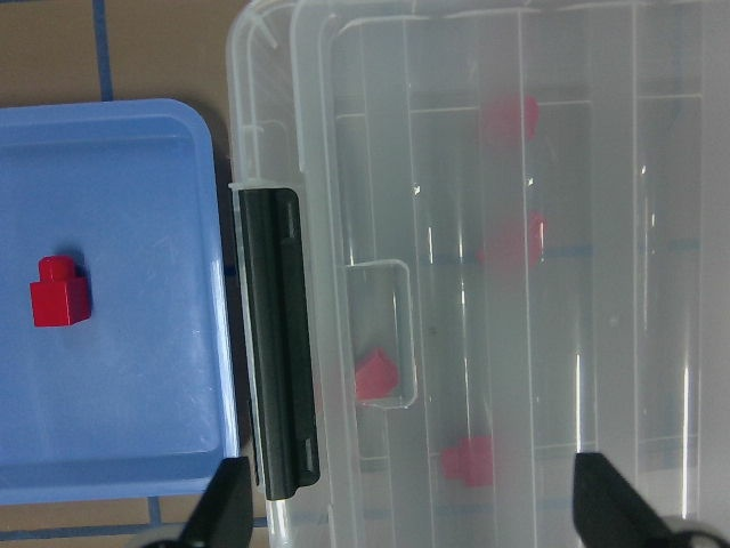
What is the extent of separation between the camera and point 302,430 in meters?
0.305

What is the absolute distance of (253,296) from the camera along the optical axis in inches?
11.31

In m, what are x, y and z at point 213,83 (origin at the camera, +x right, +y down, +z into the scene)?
(-0.131, -0.158, 0.441)

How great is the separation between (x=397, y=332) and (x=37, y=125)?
0.339 m

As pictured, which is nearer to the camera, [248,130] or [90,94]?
[248,130]

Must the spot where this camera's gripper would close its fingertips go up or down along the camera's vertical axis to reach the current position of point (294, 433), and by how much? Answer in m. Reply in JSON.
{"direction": "down", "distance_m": 0.034}

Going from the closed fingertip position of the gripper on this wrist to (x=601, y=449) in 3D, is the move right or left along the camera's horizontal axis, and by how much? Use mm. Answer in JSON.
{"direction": "right", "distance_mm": 171}

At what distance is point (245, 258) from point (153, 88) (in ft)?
0.790

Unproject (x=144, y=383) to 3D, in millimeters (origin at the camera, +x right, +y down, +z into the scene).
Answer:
(-202, 98, 471)

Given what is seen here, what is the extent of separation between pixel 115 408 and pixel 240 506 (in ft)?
1.303

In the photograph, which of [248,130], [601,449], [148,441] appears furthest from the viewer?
[148,441]

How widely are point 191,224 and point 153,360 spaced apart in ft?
0.414

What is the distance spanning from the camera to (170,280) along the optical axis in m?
0.460

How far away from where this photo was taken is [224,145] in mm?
448

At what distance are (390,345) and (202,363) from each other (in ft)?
0.551

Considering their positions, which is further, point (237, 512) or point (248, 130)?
point (248, 130)

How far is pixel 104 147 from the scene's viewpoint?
44.4 centimetres

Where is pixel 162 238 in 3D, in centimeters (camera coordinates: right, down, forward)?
(-17.9, -3.0, 45.5)

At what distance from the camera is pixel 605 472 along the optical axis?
13.1 cm

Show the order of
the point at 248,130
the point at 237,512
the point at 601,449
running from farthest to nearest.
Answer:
the point at 601,449
the point at 248,130
the point at 237,512

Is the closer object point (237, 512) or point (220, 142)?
point (237, 512)

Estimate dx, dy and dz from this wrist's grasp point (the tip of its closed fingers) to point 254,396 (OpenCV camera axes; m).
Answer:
(-0.077, 0.012, 0.141)

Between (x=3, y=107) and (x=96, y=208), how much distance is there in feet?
0.365

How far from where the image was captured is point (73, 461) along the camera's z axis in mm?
478

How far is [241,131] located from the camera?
283 mm

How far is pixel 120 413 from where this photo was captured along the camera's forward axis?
0.474 m

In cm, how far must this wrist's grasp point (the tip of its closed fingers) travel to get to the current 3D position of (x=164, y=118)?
35.8
